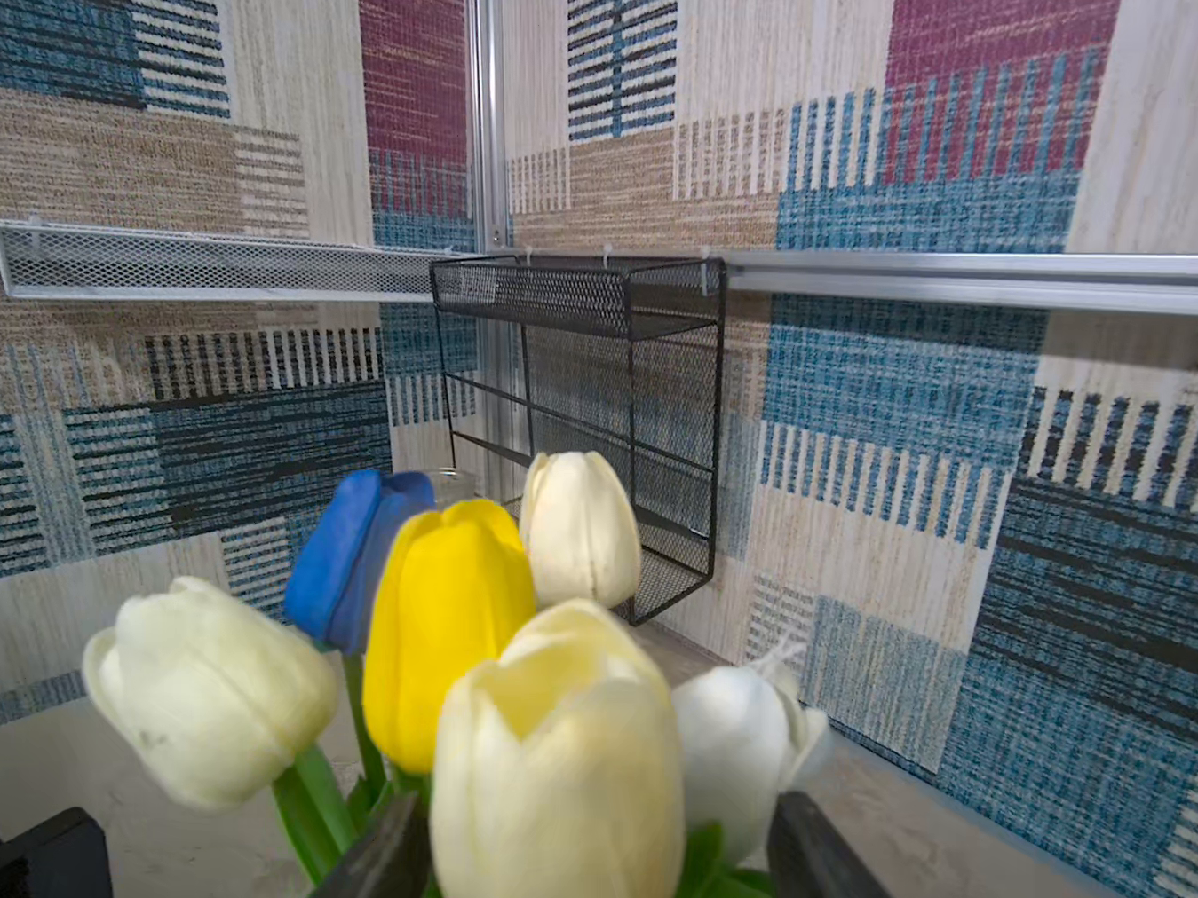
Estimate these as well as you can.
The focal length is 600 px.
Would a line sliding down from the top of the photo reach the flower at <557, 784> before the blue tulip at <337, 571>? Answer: No
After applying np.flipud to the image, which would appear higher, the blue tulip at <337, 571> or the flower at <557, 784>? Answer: The flower
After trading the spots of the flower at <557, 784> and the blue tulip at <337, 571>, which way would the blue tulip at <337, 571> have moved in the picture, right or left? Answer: Right
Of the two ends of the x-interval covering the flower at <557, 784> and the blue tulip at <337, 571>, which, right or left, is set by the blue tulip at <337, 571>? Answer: Left
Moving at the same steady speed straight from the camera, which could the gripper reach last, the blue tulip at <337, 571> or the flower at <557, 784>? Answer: The blue tulip
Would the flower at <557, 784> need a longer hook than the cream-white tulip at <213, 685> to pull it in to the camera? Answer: No
